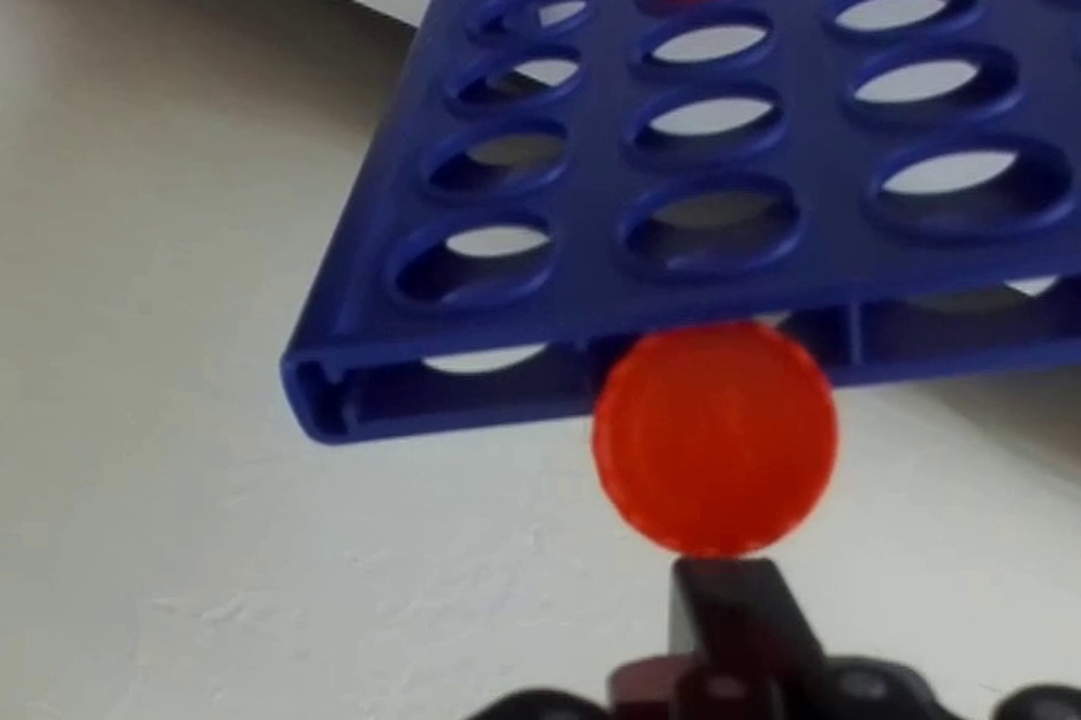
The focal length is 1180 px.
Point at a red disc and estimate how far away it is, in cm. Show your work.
Pixel: (717, 407)
Edge pixels: (596, 459), (834, 424)
Size in pixels = sqrt((834 - 596)^2 + (459 - 424)^2) = 241 px
True size ≈ 3.0 cm
Distance = focal length * true size / size in pixels = 1180 * 3.0 / 241 = 14.7 cm
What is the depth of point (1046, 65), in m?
0.178
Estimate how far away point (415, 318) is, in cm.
16.5
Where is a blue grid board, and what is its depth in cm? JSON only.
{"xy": [810, 113], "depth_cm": 18.4}
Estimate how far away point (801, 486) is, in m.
0.149
